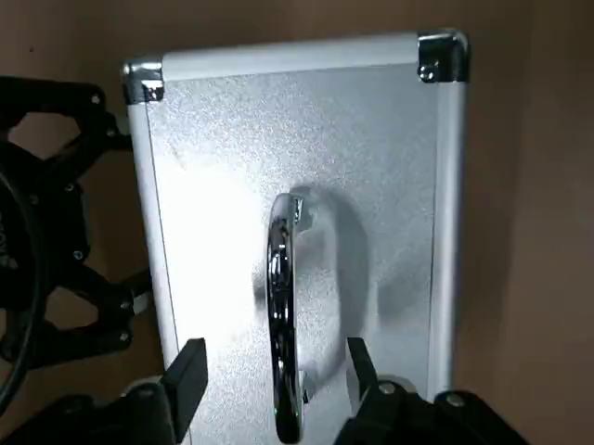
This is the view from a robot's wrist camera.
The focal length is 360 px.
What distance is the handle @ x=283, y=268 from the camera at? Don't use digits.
Fourteen centimetres
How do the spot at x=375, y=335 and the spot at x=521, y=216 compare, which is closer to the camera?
The spot at x=375, y=335
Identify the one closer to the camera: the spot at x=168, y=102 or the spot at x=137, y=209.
The spot at x=168, y=102
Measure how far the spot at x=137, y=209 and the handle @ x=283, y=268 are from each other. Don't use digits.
Twenty-six centimetres
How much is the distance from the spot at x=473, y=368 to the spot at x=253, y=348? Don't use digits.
Twenty-six centimetres
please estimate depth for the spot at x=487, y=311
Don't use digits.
Thirty-three centimetres
